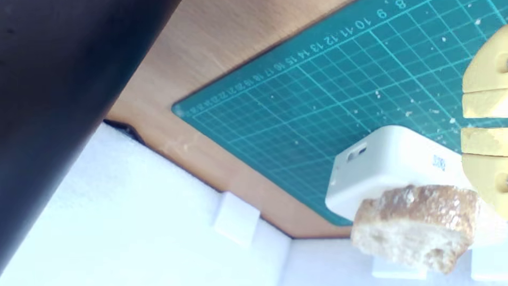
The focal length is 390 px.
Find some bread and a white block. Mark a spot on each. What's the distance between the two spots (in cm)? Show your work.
Bread: at (420, 241), depth: about 34.2 cm
White block: at (236, 221), depth: about 66.8 cm
Gap across the image: about 17.5 cm
Depth gap = 66.8 - 34.2 = 32.6 cm
Straight-line distance = sqrt(gap across the image^2 + depth gap^2) = sqrt(17.5^2 + 32.6^2) = 37.0 cm
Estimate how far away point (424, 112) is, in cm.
34.4
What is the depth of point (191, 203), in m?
0.636
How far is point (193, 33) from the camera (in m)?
0.366
